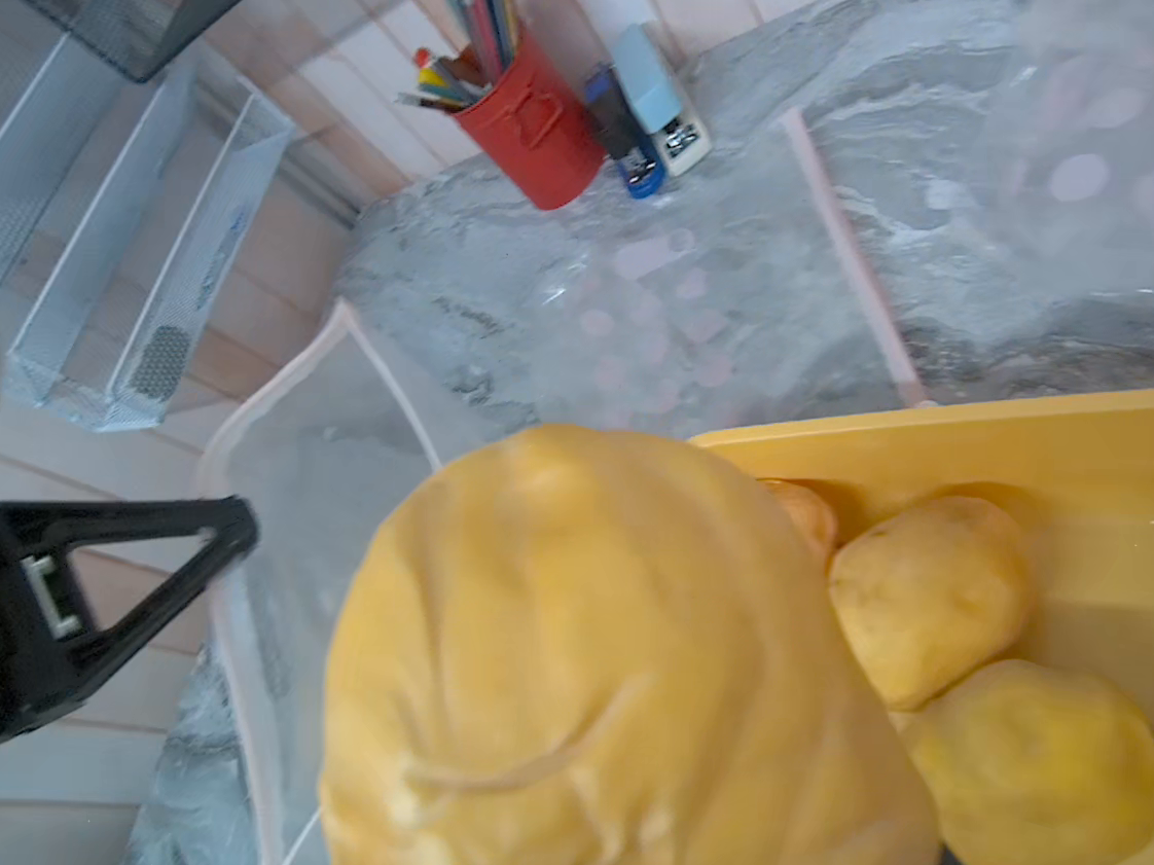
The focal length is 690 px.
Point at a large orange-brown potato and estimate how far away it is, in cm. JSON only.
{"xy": [610, 740], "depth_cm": 6.4}
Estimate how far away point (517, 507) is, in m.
0.075
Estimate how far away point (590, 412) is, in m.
0.510
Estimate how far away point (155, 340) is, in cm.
62.4
